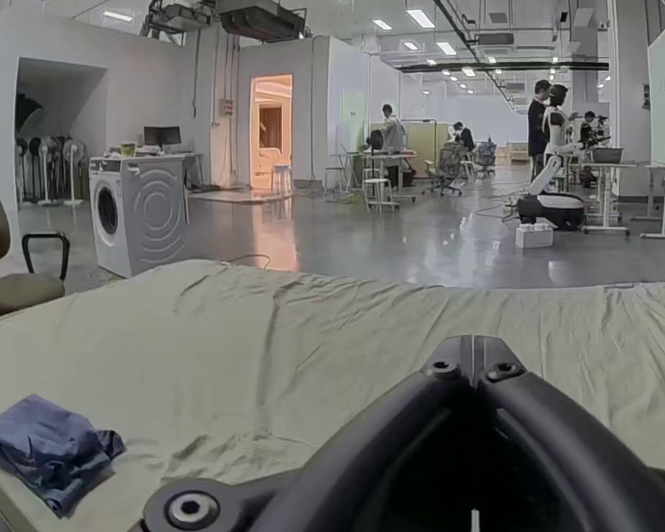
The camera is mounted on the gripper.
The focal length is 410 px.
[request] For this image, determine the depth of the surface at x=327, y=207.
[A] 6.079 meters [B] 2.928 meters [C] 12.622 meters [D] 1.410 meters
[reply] A
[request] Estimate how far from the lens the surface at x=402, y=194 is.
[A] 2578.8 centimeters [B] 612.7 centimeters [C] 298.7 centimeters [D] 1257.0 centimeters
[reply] B
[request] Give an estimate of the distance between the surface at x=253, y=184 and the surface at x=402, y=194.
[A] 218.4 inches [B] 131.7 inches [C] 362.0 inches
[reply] B
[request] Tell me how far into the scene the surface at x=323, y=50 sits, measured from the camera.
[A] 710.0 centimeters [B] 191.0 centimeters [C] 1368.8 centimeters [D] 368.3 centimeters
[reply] A
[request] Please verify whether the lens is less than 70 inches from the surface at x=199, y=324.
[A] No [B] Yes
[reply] B
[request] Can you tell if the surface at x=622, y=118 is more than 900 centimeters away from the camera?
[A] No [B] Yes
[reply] A
